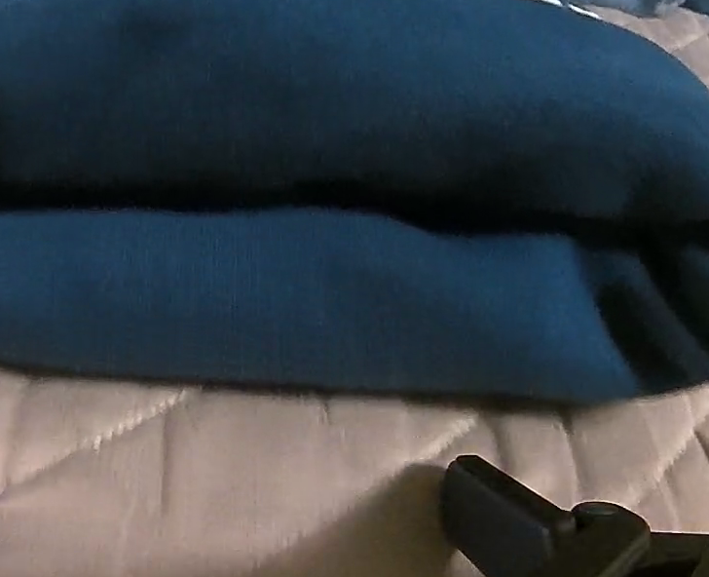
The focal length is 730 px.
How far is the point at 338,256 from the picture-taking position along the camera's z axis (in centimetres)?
13.9

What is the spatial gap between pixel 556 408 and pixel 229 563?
0.08 m

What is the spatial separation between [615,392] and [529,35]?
77 millimetres

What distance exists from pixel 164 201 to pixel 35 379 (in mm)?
51

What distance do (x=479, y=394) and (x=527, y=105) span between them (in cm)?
7.2

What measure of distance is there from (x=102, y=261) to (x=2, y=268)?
0.073 ft

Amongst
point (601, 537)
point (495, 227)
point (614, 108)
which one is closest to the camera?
point (601, 537)

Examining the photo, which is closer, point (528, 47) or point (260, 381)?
point (528, 47)

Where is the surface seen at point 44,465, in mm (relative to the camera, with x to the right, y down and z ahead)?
(-61, 36, 133)

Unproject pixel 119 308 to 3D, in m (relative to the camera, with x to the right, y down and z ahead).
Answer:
(-0.047, 0.004, 0.139)

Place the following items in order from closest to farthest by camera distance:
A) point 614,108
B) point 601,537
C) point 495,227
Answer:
point 601,537 < point 614,108 < point 495,227

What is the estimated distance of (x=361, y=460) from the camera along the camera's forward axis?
0.487ft

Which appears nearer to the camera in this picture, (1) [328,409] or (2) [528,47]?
(2) [528,47]

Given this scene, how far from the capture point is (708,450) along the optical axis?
0.16 metres

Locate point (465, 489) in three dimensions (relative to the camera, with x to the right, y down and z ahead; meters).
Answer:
(0.021, 0.036, 0.127)

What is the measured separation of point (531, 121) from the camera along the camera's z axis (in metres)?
0.12

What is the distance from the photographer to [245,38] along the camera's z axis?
0.12 m

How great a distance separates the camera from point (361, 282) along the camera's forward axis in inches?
5.49

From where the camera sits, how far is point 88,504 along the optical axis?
12.9 centimetres

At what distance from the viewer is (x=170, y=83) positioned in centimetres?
12.0

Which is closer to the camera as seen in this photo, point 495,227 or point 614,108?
point 614,108

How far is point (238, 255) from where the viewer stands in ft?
0.46
